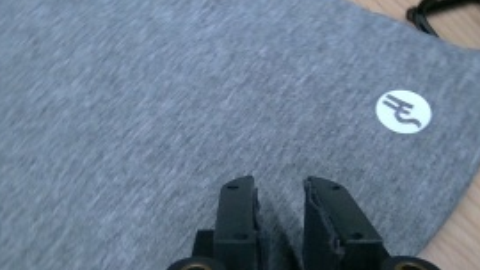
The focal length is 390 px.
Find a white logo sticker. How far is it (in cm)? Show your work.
Position in the image: (404, 111)
Edge pixels: (376, 111), (431, 111)
Span in the image = 431 - 376 = 55 px
Actual span ~ 1.9 cm
Distance = focal length * actual span / span in the image = 390 * 1.9 / 55 = 13.5 cm
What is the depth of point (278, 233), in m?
0.098
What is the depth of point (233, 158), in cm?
11.4
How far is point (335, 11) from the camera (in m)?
0.155
